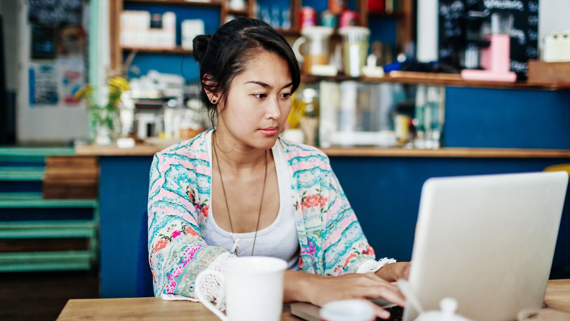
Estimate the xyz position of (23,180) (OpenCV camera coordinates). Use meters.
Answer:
(-1.96, 0.15, 3.74)

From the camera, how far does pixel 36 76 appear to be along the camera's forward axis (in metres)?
5.23

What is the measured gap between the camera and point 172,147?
1.44 m

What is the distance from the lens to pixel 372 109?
2.90 meters

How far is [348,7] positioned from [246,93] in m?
4.10

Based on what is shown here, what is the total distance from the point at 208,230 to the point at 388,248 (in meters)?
1.65

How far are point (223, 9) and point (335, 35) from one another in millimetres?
1143

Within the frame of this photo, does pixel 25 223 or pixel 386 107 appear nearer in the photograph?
pixel 386 107

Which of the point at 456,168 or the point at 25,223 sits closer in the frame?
the point at 456,168

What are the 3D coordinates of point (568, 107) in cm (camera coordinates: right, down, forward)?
(172, -32, 303)

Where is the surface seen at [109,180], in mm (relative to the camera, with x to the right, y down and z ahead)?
(-869, 101, 2463)

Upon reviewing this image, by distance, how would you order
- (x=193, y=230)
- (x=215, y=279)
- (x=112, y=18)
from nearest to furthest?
(x=215, y=279) → (x=193, y=230) → (x=112, y=18)

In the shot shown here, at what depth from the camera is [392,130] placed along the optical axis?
2922 millimetres

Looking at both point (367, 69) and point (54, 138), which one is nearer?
point (367, 69)

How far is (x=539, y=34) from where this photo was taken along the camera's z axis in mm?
3514

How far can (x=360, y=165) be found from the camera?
107 inches

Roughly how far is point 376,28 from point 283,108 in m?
4.14

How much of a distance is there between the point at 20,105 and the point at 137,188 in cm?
349

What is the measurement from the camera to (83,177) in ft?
12.0

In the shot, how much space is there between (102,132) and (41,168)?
3.62 feet

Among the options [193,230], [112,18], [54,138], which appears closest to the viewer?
[193,230]

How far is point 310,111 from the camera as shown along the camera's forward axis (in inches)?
111

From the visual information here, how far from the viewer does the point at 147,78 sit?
405cm
